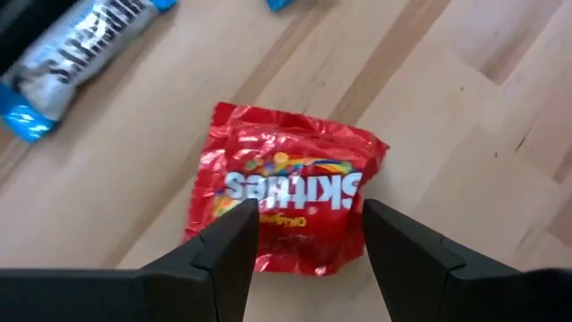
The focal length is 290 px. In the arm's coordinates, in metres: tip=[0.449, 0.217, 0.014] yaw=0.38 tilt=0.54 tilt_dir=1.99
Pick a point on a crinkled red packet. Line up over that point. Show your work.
Crinkled red packet: pixel (297, 161)
Spot straight below the gripper: (314, 213)
Offset right in the picture: about -0.006 m
Offset up in the picture: about 0.020 m
Picture right, in the arm's axes = (cos(yaw), sin(yaw)) = (cos(0.38), sin(0.38)) = (0.929, 0.371)
Picture up, in the arm's axes = (-sin(yaw), cos(yaw)) = (-0.371, 0.929)
Move = offset right * picture right + offset up * picture up = -0.006 * (0.929, 0.371) + 0.020 * (-0.371, 0.929) = (-0.013, 0.016) m
Goal = tip + move = (0.449, 0.217) + (-0.013, 0.016) = (0.436, 0.233) m
Distance to move = sqrt((-0.013)^2 + 0.016^2) = 0.021 m
Lined up already (within 0.02 m)? 0.021 >= 0.02, so no
